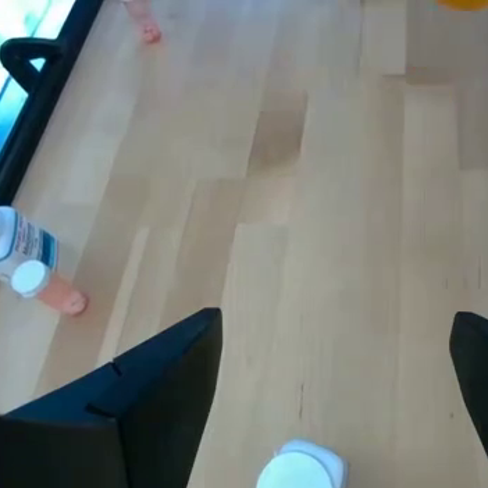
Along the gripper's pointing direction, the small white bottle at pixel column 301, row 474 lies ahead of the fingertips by 8 centimetres.
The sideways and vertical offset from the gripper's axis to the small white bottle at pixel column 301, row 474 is 1 centimetre left and 12 centimetres down.
